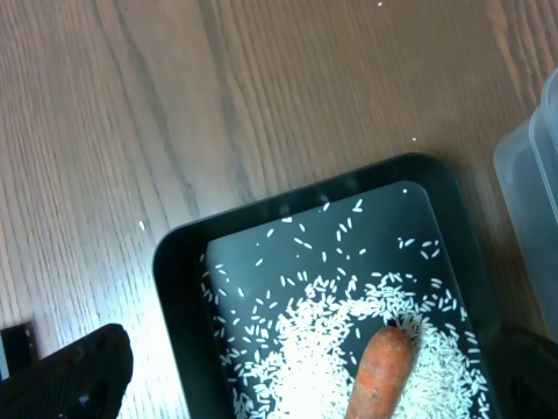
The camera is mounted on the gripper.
Compared with the jaws, is the black tray near (x=181, y=262) on the left or the right? Left.
The black tray near (x=181, y=262) is how far from the camera? About 25.3 cm.
